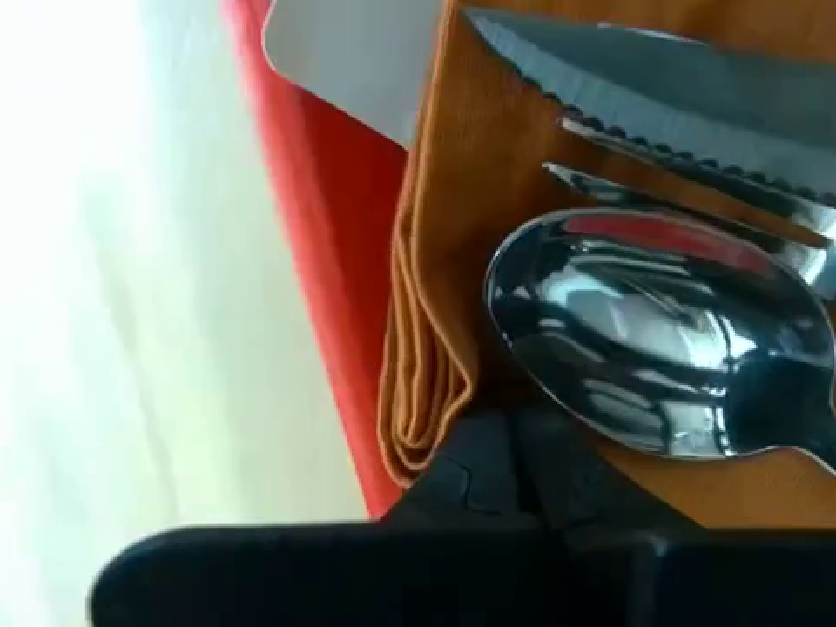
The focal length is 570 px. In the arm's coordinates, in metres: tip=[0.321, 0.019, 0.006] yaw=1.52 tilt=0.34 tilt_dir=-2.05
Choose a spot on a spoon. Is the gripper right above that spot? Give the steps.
Spoon: at (666, 356)
Where the gripper would land: (516, 414)
Gap right in the picture ~ 0.027 m
Gap up in the picture ~ 0.014 m
Picture right, in the arm's axes = (cos(yaw), sin(yaw)) = (cos(1.52), sin(1.52)) = (0.051, 0.999)
Picture up, in the arm's axes = (-sin(yaw), cos(yaw)) = (-0.999, 0.051)
Move = gap right * picture right + gap up * picture up = 0.027 * (0.051, 0.999) + 0.014 * (-0.999, 0.051) = (-0.013, 0.028) m
New position = tip + move = (0.321, 0.019) + (-0.013, 0.028) = (0.308, 0.047) m
Distance to move = sqrt((-0.013)**2 + 0.028**2) = 0.031 m
Lined up (within 0.02 m)? 0.031 >= 0.02, so no
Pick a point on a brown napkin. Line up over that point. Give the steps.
Brown napkin: at (502, 131)
Where the gripper would land: (516, 414)
Gap right in the picture ~ -0.003 m
Gap up in the picture ~ 0.053 m
Picture right, in the arm's axes = (cos(yaw), sin(yaw)) = (cos(1.52), sin(1.52)) = (0.051, 0.999)
Picture up, in the arm's axes = (-sin(yaw), cos(yaw)) = (-0.999, 0.051)
Move = gap right * picture right + gap up * picture up = -0.003 * (0.051, 0.999) + 0.053 * (-0.999, 0.051) = (-0.053, 0.000) m
New position = tip + move = (0.321, 0.019) + (-0.053, 0.000) = (0.268, 0.019) m
Distance to move = sqrt((-0.053)**2 + 0.000**2) = 0.053 m
Lined up before the move (within 0.02 m)? 0.053 >= 0.02, so no
